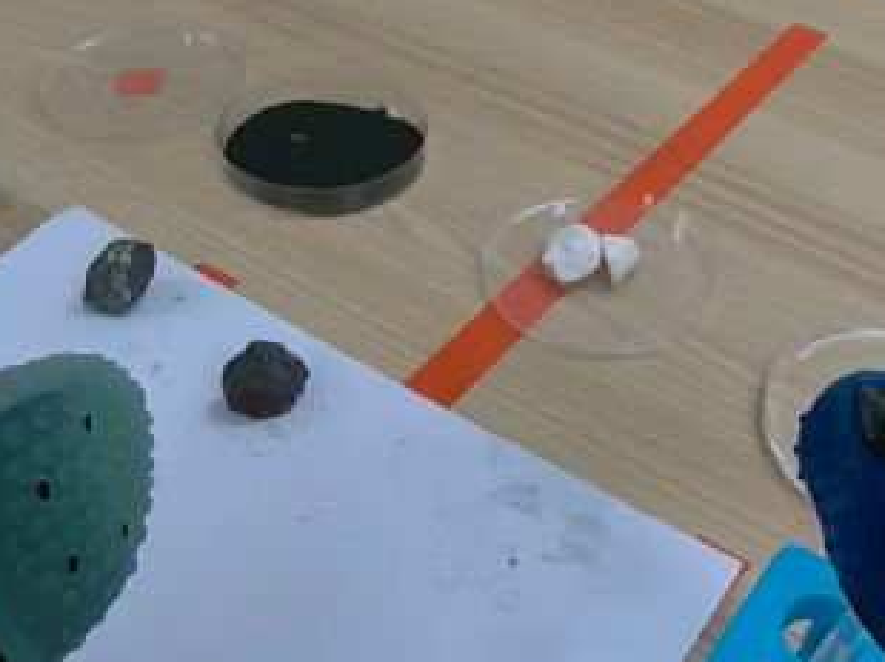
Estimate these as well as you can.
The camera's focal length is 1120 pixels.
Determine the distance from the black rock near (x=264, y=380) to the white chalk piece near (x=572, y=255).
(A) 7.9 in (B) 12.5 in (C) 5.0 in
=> C
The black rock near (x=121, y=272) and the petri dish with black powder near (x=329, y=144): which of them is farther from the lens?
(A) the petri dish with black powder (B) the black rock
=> A
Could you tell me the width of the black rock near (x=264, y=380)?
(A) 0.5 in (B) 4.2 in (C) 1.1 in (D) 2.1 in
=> C
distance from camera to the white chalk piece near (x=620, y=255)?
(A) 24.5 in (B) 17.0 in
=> B
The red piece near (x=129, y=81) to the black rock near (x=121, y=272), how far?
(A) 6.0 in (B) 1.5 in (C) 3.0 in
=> A
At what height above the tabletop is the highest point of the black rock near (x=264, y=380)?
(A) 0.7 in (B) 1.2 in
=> A
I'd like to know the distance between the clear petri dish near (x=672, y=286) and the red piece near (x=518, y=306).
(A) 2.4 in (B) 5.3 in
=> A
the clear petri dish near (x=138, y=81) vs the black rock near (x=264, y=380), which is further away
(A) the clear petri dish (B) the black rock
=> A
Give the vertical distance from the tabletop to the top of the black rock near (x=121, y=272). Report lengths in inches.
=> 0.8 in.
